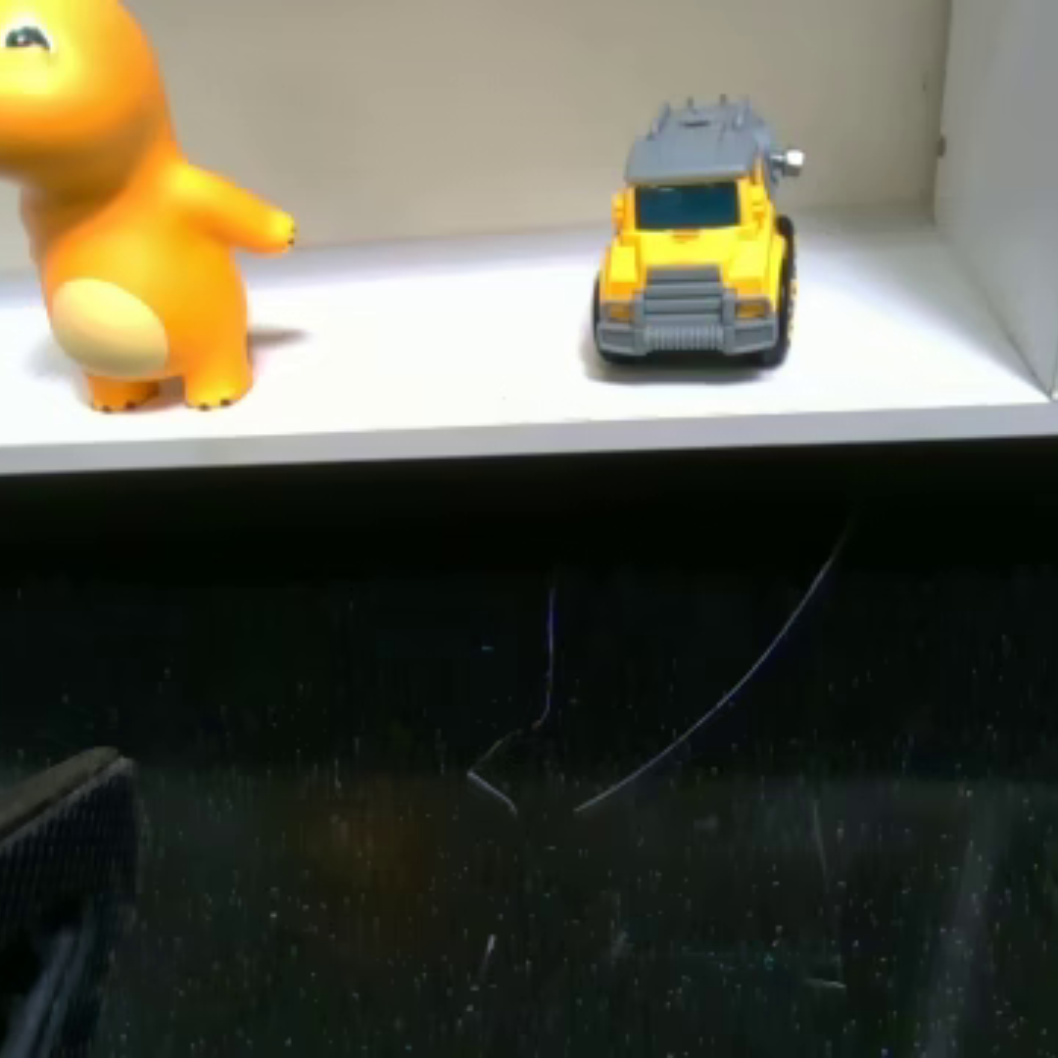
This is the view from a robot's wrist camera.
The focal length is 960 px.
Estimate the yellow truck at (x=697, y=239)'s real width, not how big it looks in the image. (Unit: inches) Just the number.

2.3

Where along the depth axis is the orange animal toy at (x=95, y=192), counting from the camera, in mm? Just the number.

298

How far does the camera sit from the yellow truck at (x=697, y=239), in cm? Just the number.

28.8

